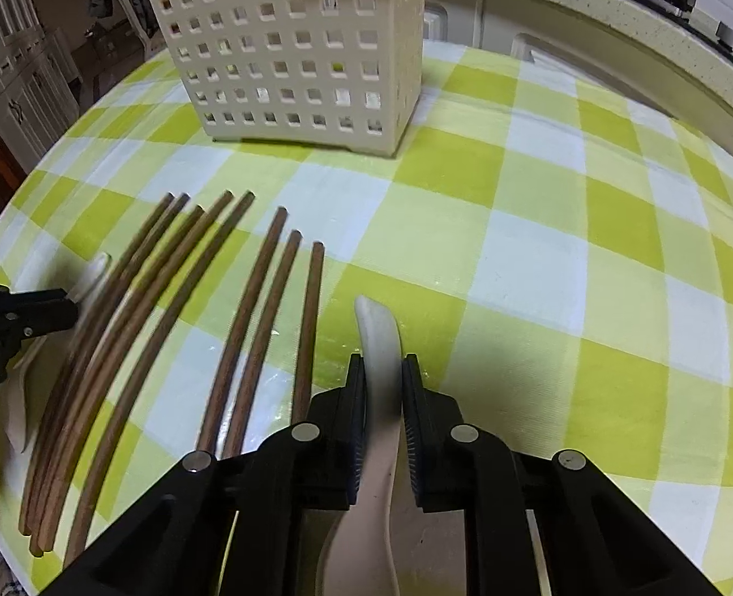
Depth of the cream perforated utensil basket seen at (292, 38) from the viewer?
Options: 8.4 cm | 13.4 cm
13.4 cm
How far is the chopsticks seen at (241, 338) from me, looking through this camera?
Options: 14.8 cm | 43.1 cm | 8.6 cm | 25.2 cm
14.8 cm
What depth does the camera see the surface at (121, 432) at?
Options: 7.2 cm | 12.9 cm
12.9 cm
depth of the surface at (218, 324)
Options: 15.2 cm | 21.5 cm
15.2 cm
